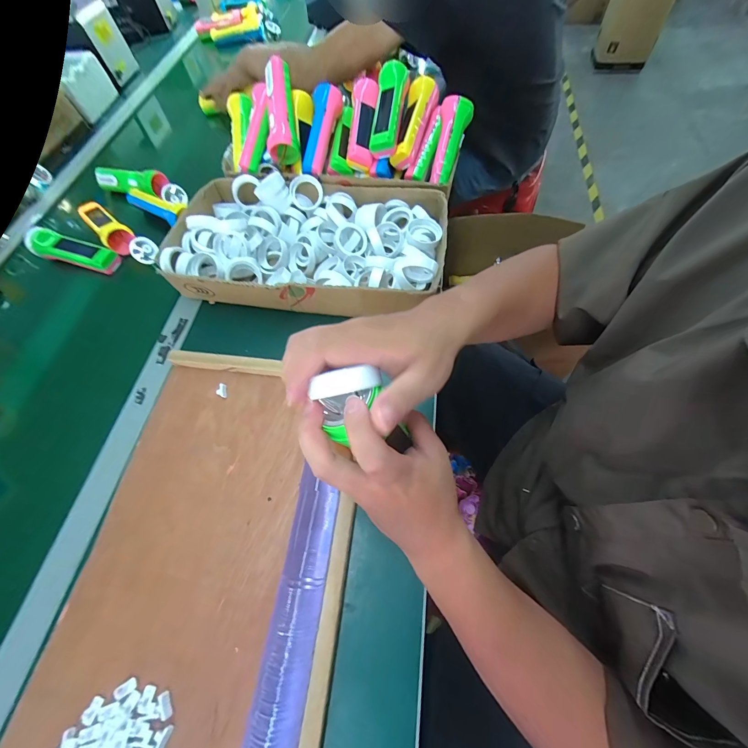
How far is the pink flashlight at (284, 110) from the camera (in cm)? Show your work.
Edge pixels: (280, 57), (283, 165)
Physical size ≈ 17.9 cm
Size in the image = √((283 - 280)² + (165 - 57)²) = 108 px
Focal length ≈ 340 px
Distance = focal length × physical size / size in the image = 340 × 17.9 / 108 = 56.4 cm
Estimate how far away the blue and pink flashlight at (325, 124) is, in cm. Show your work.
Edge pixels: (329, 83), (316, 177)
Physical size ≈ 16.1 cm
Size in the image = √((329 - 316)² + (177 - 83)²) = 95 px
Distance = focal length × physical size / size in the image = 340 × 16.1 / 95 = 57.6 cm
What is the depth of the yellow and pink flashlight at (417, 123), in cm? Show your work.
Edge pixels: (428, 76), (401, 171)
Physical size ≈ 16.7 cm
Size in the image = √((428 - 401)² + (171 - 76)²) = 99 px
Distance = focal length × physical size / size in the image = 340 × 16.7 / 99 = 57.4 cm
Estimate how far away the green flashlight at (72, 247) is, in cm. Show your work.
Edge pixels: (25, 237), (118, 267)
Physical size ≈ 17.9 cm
Size in the image = √((118 - 25)² + (267 - 237)²) = 98 px
Distance = focal length × physical size / size in the image = 340 × 17.9 / 98 = 62.1 cm
